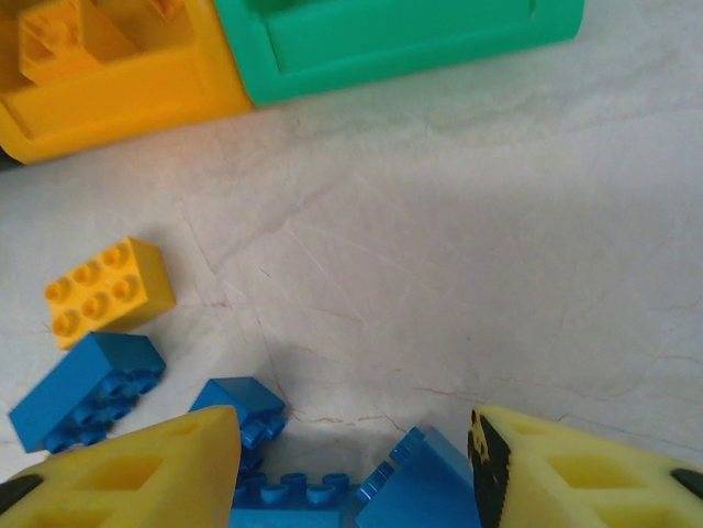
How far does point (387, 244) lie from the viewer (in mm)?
174

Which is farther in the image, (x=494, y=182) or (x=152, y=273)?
(x=152, y=273)

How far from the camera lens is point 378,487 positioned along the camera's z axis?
129 mm

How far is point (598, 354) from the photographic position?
0.146 metres

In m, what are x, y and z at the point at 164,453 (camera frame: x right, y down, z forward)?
(-0.030, 0.031, 0.070)

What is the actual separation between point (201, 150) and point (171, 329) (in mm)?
87

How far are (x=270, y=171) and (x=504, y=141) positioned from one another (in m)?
0.101

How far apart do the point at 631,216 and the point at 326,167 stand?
0.389 feet

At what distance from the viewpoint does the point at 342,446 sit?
0.531 ft

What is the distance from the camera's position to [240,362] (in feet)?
0.592

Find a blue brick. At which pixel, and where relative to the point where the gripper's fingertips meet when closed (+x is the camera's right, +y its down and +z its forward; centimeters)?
[86,391], offset (-9.9, 1.2, 6.8)

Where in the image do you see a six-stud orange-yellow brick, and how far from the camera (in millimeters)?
(108,292), 182 millimeters

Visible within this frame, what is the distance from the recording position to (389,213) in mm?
177

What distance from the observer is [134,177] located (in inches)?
8.56

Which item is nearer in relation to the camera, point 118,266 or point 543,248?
point 543,248

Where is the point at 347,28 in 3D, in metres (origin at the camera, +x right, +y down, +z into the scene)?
(0.000, -0.084, 0.151)

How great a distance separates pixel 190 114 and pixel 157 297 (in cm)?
7.7

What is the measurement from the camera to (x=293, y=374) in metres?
0.173

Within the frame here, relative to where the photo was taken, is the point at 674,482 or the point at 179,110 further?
the point at 179,110
